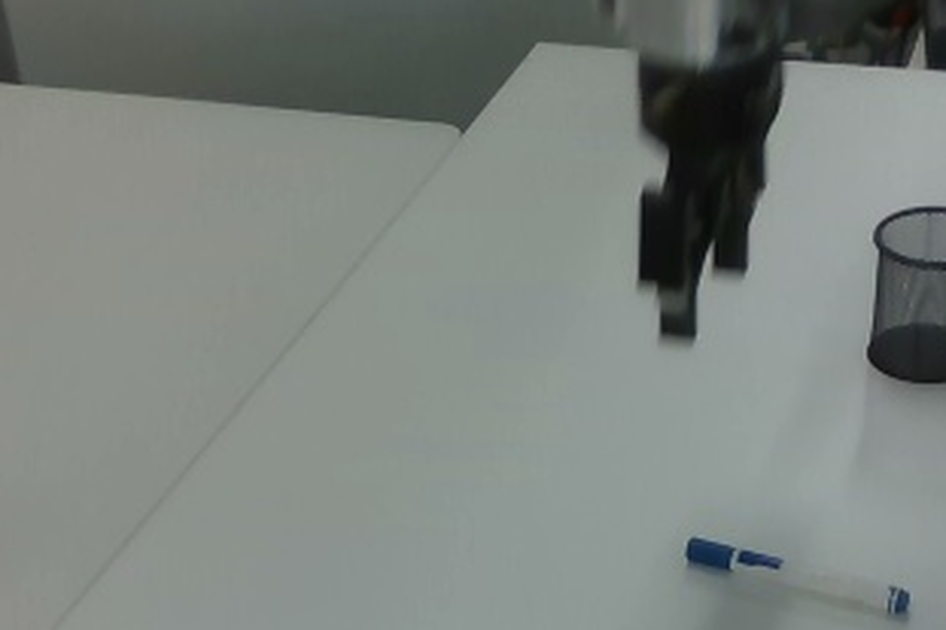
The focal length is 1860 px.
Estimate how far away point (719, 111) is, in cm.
100.7
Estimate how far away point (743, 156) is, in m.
1.062
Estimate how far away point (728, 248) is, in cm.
113.8
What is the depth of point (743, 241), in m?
1.131
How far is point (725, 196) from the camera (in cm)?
104.6
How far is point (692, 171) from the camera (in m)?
1.031
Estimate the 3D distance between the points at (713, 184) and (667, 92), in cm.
6.2
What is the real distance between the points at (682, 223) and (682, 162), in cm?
4.0
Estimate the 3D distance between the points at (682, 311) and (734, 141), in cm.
10.0
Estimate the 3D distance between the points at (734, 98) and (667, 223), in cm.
7.5
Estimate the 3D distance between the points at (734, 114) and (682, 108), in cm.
2.8
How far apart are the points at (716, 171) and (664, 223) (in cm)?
4.8
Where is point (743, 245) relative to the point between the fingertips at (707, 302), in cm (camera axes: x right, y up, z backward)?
2.5, 3.8, -1.7
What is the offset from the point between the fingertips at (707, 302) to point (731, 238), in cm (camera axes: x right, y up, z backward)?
1.8, 4.2, -1.9
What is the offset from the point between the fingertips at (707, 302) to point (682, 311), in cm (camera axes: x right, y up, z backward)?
-2.2, -1.3, 5.5
